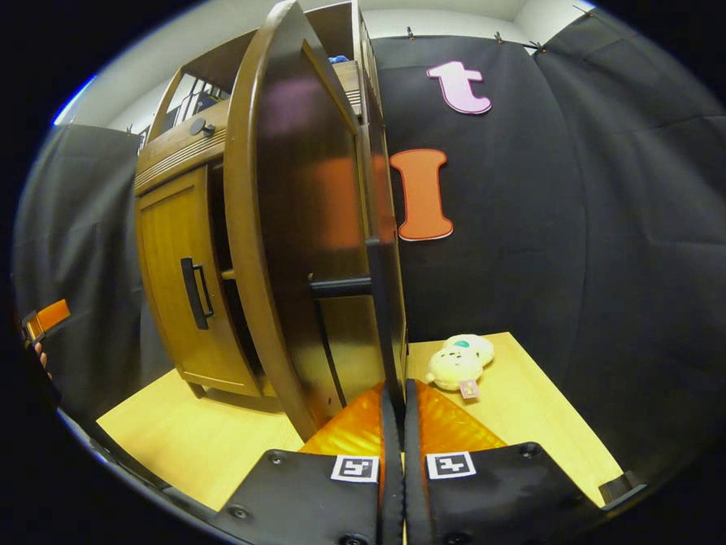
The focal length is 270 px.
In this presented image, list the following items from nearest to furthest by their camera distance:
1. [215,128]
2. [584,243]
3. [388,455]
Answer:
[388,455] < [215,128] < [584,243]

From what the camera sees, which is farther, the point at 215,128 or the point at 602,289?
the point at 602,289

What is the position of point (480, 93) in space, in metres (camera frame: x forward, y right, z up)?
(0.732, 0.442, 0.828)

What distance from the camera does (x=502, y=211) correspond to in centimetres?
81.3

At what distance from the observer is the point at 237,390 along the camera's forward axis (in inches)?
19.20

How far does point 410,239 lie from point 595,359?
100.0cm

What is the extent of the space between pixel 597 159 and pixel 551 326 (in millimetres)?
809

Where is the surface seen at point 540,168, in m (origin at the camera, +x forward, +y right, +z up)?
(0.760, 0.670, 0.462)

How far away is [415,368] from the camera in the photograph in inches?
26.90

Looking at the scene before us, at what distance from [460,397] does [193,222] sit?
2.372 ft

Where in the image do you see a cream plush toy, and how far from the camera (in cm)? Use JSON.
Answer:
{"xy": [460, 364], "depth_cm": 56.3}

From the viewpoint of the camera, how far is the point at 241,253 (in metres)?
0.090

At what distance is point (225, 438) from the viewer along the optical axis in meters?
0.426

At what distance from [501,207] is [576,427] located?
816mm

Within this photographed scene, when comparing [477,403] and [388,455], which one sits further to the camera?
[477,403]

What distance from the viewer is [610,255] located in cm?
64.6

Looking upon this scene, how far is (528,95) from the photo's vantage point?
692 millimetres

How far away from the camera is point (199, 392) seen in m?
0.564
